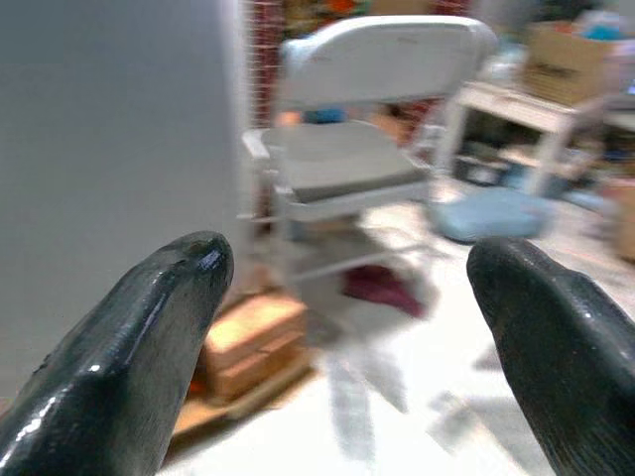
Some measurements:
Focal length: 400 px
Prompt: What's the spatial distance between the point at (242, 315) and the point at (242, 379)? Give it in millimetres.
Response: 137 millimeters.

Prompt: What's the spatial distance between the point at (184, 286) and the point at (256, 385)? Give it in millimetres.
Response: 894 millimeters.

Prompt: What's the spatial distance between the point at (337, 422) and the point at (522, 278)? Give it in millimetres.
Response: 906 millimeters.

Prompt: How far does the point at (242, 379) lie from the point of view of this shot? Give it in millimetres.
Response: 860 millimeters.

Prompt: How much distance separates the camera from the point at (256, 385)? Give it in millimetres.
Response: 895 millimeters.

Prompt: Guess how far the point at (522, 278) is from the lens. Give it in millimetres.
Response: 80 millimeters.

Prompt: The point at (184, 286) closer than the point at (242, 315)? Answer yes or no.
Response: Yes.

